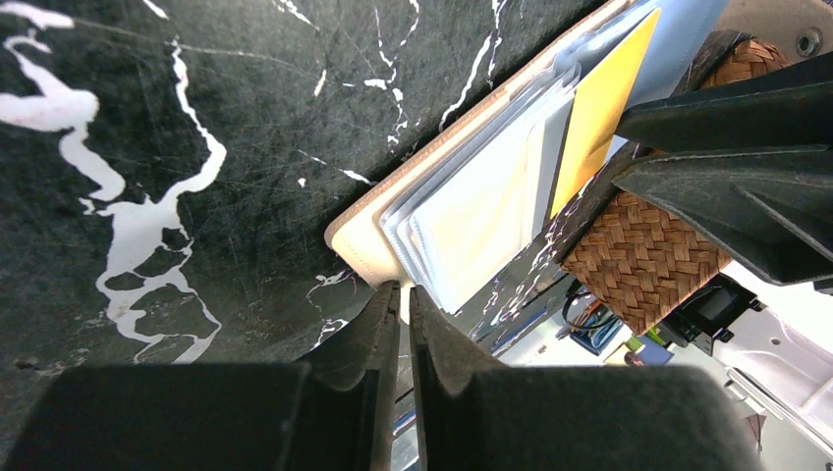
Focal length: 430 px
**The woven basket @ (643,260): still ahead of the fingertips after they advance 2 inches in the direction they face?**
Yes

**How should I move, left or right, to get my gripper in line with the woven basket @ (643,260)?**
Right

